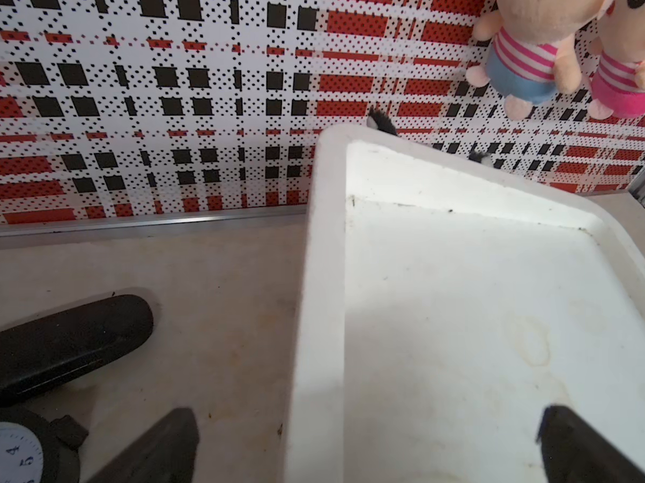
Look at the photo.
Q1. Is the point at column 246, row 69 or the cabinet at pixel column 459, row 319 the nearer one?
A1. cabinet at pixel column 459, row 319

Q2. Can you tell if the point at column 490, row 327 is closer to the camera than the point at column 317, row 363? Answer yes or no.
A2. no

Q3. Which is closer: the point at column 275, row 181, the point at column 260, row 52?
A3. point at column 260, row 52

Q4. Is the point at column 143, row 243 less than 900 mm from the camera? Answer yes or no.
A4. yes

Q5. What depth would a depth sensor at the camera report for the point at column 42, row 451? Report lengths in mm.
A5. 283

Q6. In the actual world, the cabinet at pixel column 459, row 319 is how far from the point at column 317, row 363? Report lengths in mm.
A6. 76

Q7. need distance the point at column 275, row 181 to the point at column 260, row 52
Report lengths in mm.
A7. 170

